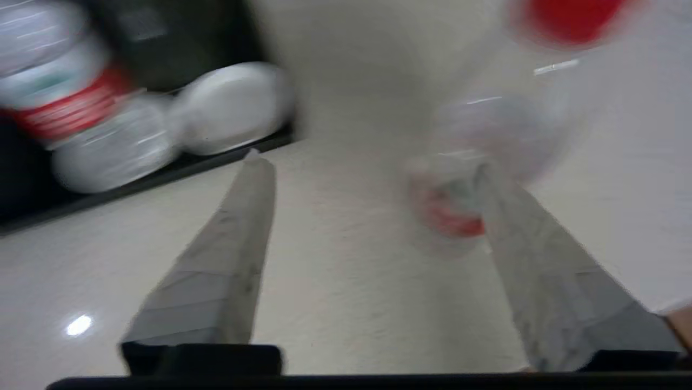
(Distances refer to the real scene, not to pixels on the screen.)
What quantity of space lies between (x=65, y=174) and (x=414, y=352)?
323 millimetres

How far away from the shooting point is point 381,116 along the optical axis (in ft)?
1.077

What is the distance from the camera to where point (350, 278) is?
0.855 feet

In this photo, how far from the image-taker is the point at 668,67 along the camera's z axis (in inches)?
13.51

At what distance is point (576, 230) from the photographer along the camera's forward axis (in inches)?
10.64

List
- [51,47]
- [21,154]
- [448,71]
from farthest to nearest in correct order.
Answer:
[448,71]
[21,154]
[51,47]

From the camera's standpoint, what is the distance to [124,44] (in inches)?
11.38

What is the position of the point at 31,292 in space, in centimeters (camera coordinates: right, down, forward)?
(-24.7, 7.5, 26.7)

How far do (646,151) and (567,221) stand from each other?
0.354 feet

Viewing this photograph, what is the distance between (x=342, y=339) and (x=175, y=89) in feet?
0.920

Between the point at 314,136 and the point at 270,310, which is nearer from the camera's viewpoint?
the point at 270,310

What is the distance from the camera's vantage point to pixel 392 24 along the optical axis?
15.23 inches

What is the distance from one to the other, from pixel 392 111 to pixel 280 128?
10.7 centimetres

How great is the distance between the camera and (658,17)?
0.376m

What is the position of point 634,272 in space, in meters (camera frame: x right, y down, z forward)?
(0.213, 0.056, 0.254)

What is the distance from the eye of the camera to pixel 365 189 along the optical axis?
0.965ft

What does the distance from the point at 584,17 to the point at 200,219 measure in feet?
0.916

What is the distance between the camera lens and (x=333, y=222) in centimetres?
28.2

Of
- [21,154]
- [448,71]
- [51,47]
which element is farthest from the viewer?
[448,71]

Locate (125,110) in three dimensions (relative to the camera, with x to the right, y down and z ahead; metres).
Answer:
(-0.180, -0.070, 0.279)

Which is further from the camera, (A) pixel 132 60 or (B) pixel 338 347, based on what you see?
(A) pixel 132 60

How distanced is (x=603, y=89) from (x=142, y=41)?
1.398 ft

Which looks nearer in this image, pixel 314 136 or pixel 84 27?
pixel 84 27
